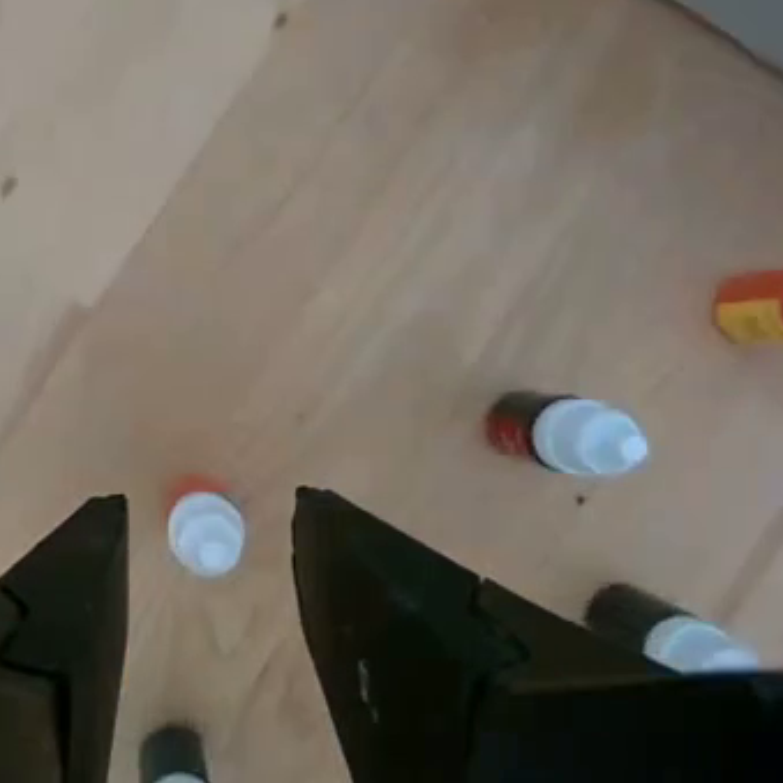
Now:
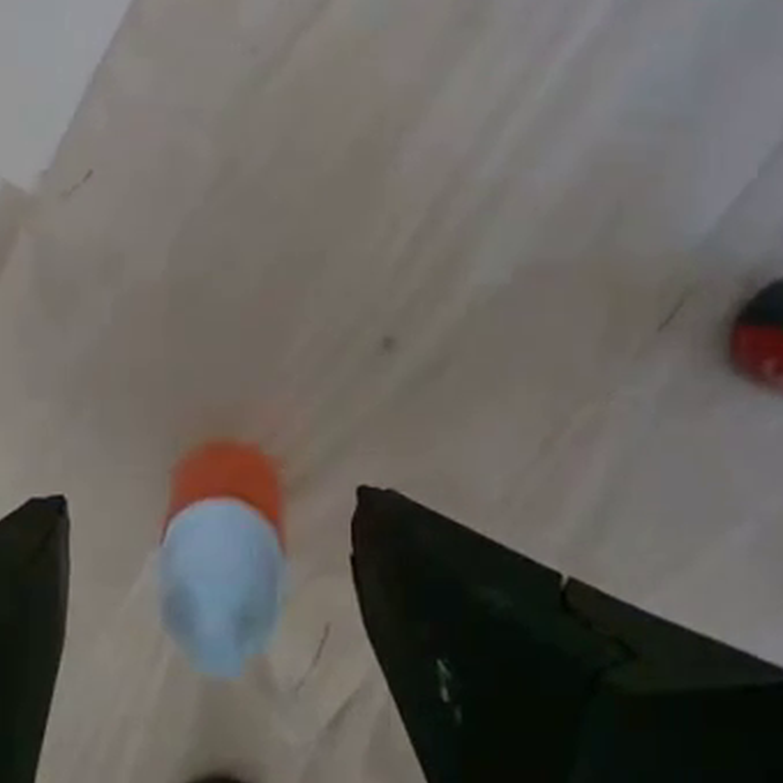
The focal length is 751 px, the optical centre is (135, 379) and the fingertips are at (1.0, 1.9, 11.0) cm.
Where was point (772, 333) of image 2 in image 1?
[503, 418]
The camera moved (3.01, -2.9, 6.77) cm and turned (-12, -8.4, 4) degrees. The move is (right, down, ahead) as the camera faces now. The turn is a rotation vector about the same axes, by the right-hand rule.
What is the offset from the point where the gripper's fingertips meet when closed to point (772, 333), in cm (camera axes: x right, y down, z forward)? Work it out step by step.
In image 1: (503, 418)
Lens distortion: small
Corrected for the turn = (503, 418) rotated by (12, 8.4, -4) degrees = (655, 223)
Shift in x = 655 - 772 = -117 px
Pixels from centre = 655 - 135 = 520 px
Depth = (focal length × move right - pixels from centre × move ahead) / shift = (751 × 3.01 - 520 × 6.77) / (-117) = (2260.51 - 3520.4) / (-117) = -1259.89 / (-117) = 10.8 cm
Right of the camera = (x - centre x) × depth / focal length = (772 - 135) × 10.8 / 751 = 9.2 cm
Down from the camera = (y - centre y) × depth / focal length = (333 - 379) × 10.8 / 751 = -0.7 cm
Offset = (right, down, depth) - fingertips = (9.2, -0.7, 10.8) - (1.0, 1.9, 11.0) = (8.2, -2.6, -0.2) cm
Between the fingers? no
